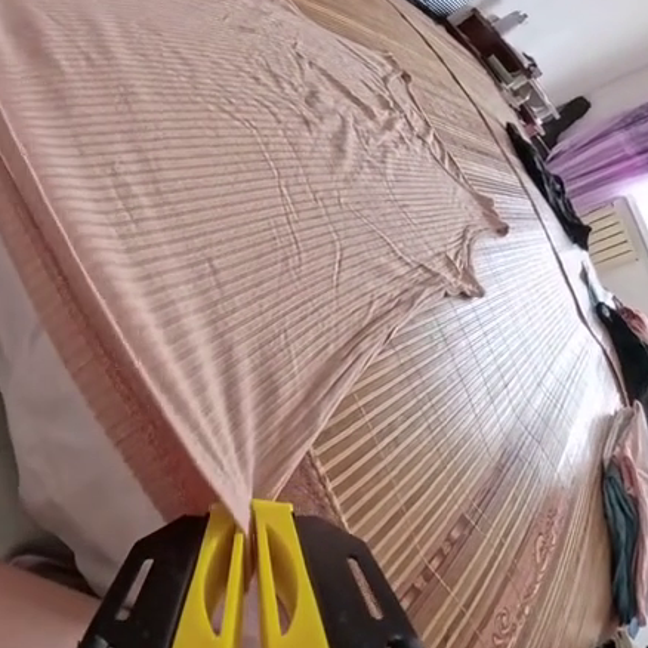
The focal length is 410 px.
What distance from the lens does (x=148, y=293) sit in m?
0.201

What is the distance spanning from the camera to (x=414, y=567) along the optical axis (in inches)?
10.17

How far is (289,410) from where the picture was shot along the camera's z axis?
0.238 m

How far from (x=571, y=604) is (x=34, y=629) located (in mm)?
569

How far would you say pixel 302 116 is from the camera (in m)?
0.399

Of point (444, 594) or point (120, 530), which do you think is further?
point (444, 594)

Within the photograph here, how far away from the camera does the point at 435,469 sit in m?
0.320

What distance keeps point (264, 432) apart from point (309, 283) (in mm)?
126

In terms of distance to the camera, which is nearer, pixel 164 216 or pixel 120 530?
pixel 120 530

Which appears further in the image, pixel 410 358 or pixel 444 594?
pixel 410 358

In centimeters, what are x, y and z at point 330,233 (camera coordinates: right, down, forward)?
(0.7, -7.5, 34.8)

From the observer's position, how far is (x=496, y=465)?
1.279 ft

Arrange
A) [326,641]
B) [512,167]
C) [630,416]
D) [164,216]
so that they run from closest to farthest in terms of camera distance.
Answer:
[326,641] → [164,216] → [630,416] → [512,167]

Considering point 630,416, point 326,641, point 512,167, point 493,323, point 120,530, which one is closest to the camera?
point 326,641

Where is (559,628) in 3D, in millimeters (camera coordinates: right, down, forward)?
(290, 314, 351)

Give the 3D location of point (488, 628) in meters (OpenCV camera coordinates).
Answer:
(0.145, 0.228, 0.261)

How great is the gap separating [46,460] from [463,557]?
31.8 centimetres

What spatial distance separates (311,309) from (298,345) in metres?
0.035

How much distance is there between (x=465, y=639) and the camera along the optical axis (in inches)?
9.50

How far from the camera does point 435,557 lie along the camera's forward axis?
0.275 m

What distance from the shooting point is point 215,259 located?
251 millimetres

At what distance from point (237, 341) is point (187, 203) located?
0.319 feet

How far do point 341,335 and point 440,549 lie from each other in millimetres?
179
